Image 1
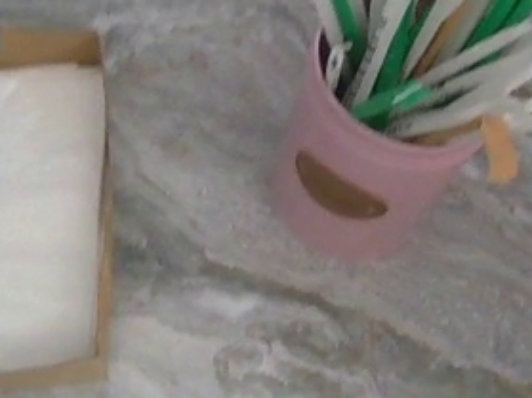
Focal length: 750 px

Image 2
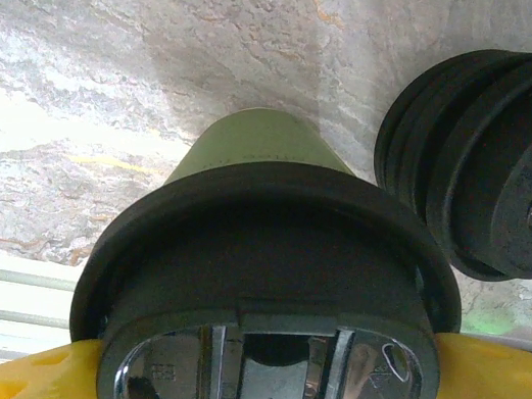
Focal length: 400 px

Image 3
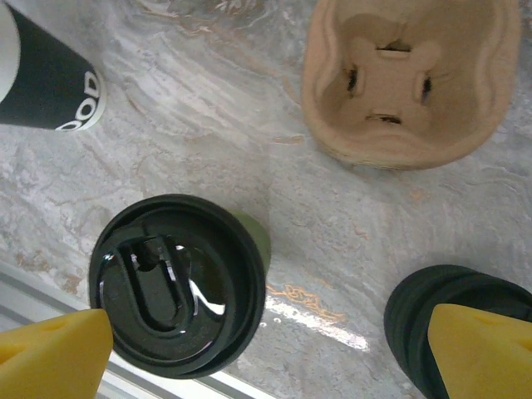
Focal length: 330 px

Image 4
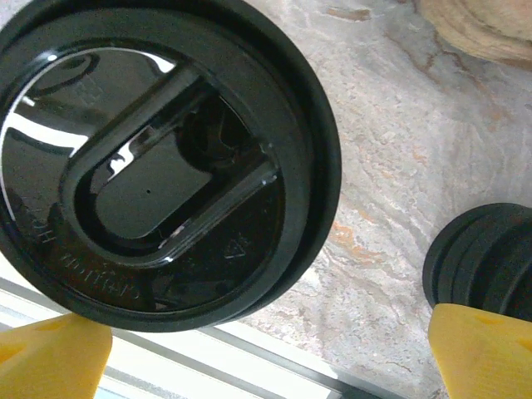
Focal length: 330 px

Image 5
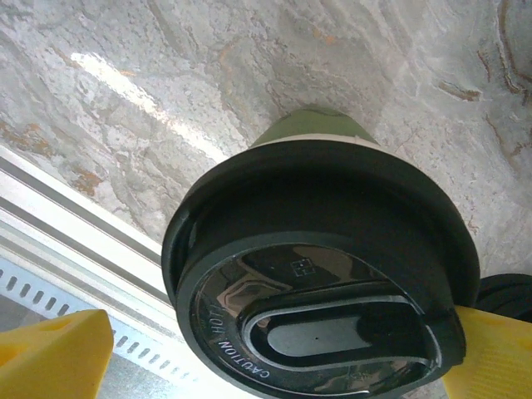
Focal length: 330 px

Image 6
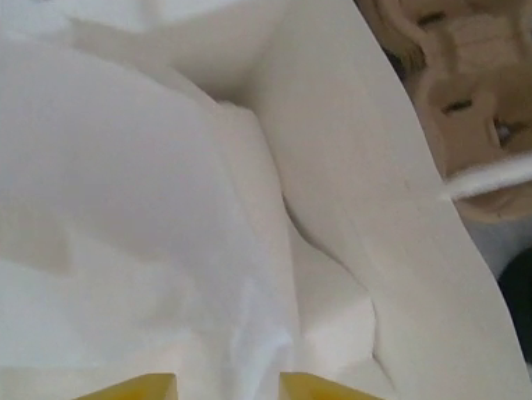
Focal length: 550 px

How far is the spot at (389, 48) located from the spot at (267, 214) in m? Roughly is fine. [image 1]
about 0.17 meters
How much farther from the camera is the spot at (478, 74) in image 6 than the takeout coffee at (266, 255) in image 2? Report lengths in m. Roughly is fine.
0.27 meters
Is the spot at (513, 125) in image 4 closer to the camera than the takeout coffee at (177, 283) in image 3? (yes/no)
no
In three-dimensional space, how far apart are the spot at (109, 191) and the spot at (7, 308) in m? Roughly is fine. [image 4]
about 0.21 meters
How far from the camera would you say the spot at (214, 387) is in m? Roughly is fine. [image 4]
about 0.23 meters
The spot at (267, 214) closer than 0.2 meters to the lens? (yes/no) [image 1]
no
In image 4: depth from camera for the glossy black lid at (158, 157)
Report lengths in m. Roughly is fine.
about 0.07 meters
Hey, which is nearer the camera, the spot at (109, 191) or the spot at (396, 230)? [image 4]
the spot at (109, 191)
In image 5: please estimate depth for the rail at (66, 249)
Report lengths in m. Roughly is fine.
about 0.24 meters
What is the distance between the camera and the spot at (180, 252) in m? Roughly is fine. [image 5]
about 0.09 meters
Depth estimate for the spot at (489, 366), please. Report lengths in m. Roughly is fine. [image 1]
about 0.47 meters
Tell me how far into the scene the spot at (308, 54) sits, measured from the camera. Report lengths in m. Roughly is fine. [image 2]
about 0.17 meters
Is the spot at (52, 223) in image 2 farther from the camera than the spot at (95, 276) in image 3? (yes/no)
yes
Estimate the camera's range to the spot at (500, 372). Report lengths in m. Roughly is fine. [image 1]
about 0.47 meters
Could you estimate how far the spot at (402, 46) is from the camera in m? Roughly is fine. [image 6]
about 0.34 meters
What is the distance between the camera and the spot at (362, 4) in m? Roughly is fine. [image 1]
about 0.38 meters
